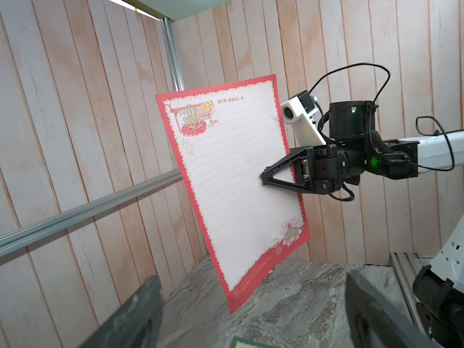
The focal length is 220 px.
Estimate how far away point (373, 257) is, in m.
0.760
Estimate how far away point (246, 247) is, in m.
0.259
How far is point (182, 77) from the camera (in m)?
0.908
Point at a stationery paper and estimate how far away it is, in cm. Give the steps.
Position in the image: (224, 123)
Opposite edges: (215, 86), (259, 284)
Size in the image = √((259 - 215)² + (284 - 86)²) = 203 px
Actual size ≈ 22.7 cm
Distance = focal length × actual size / size in the image = 220 × 22.7 / 203 = 24.6 cm
